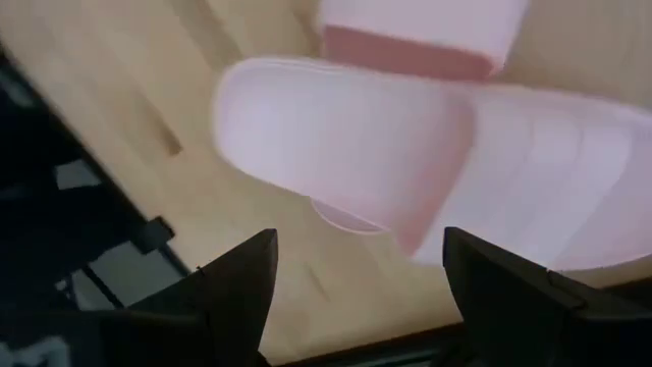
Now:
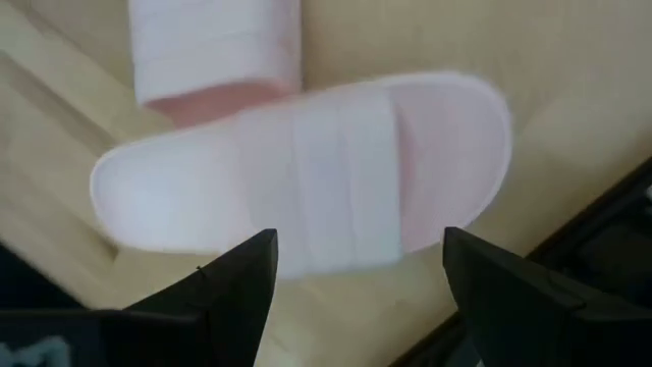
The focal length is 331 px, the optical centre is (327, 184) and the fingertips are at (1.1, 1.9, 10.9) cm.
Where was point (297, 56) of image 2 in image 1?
[510, 45]
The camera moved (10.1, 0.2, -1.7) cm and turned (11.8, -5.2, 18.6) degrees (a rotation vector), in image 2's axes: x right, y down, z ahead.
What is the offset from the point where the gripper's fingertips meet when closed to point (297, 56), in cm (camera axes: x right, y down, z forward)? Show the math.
In image 1: (510, 45)
Lens distortion: small
With the camera's turn undone = (510, 45) rotated by (-11.8, 5.2, -18.6) degrees = (492, 61)
Disparity in x = 492 - 297 = 195 px
Pixels from centre = 492 - 327 = 165 px
Depth = (focal length * move right - pixels from centre * move ahead) / disparity = (331 * 10.1 - 165 * (-1.7)) / 195 = (3343.1 - (-280.5)) / 195 = 3623.6 / 195 = 18.6 cm
Right of the camera = (x - centre x) * depth / focal length = (297 - 327) * 18.6 / 331 = -1.7 cm
Down from the camera = (y - centre y) * depth / focal length = (56 - 184) * 18.6 / 331 = -7.2 cm
Offset = (right, down, depth) - fingertips = (-1.7, -7.2, 18.6) - (1.1, 1.9, 10.9) = (-2.8, -9.1, 7.7) cm
Is that point where the fingertips would close? no
